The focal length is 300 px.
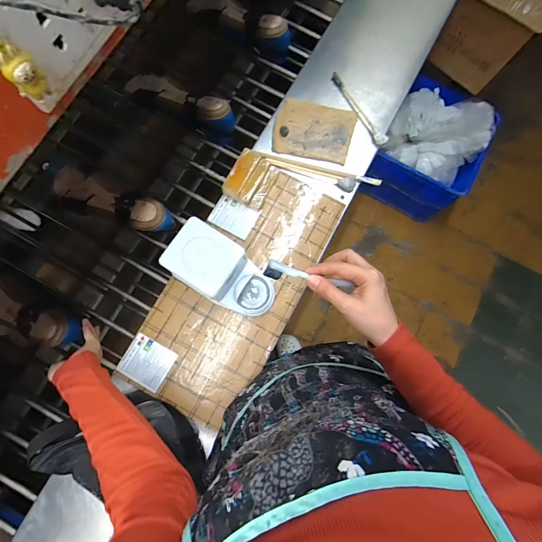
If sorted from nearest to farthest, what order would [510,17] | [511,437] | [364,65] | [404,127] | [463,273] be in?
[511,437] → [364,65] → [510,17] → [404,127] → [463,273]

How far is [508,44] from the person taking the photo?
3.216 ft

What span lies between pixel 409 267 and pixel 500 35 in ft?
3.034

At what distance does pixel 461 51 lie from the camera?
3.562 feet

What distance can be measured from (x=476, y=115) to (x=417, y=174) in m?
0.357

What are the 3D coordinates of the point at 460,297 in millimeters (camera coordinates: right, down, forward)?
(903, 127, 1425)

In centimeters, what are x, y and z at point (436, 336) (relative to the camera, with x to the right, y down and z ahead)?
(78.5, 31.2, 141.6)

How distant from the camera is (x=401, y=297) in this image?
1.490 metres

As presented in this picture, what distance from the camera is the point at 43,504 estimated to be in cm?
50.7

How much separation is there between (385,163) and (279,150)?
2.475 ft

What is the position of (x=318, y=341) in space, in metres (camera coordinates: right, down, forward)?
(0.215, 0.321, 1.359)

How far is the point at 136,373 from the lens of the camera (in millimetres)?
539

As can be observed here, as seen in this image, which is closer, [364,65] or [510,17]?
[364,65]

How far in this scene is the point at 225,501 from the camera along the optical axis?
203mm

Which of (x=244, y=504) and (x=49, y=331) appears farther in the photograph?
(x=49, y=331)

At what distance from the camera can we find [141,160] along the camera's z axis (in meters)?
1.203

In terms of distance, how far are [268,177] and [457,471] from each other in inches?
21.11

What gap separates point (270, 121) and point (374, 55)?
1.001 ft

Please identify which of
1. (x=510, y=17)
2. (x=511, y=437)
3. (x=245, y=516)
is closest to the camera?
(x=245, y=516)

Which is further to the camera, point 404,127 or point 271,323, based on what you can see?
point 404,127

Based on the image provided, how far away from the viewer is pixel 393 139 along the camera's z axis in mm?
1254

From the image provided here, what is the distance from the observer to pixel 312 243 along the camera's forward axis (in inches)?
23.66

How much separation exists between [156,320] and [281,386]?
301 millimetres
